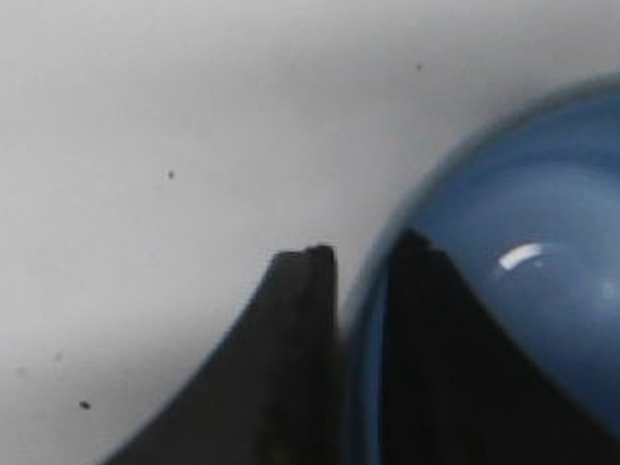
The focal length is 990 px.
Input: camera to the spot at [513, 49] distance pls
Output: I'd say 173 millimeters.
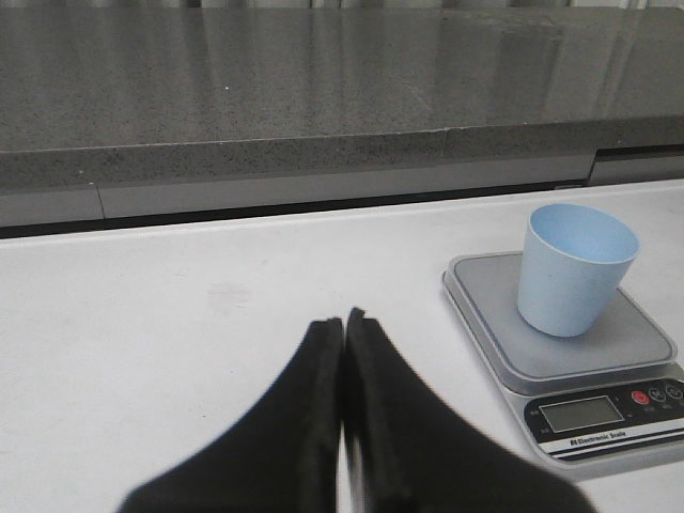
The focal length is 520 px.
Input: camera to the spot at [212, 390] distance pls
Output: I'd say 394 millimeters.
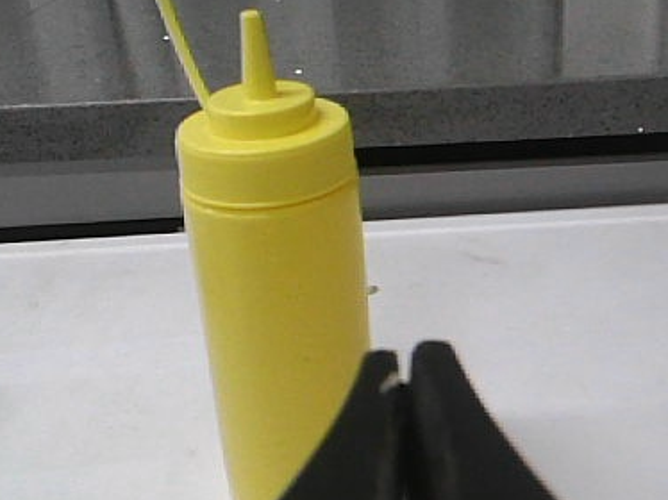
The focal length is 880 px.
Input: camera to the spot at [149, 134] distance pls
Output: I'd say 575 millimeters.
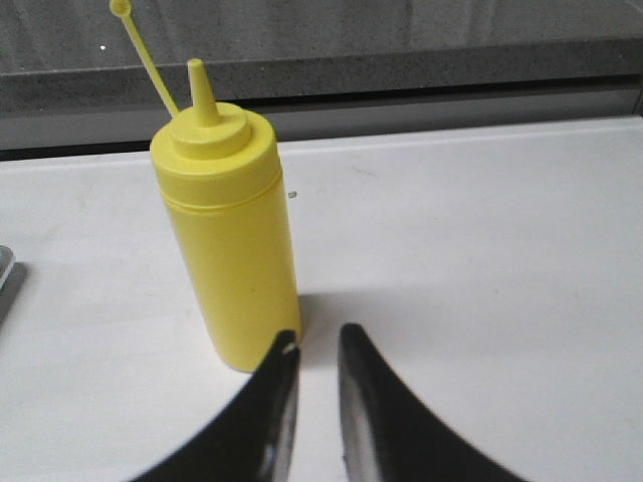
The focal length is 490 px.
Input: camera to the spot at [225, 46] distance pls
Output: I'd say 497 millimeters.
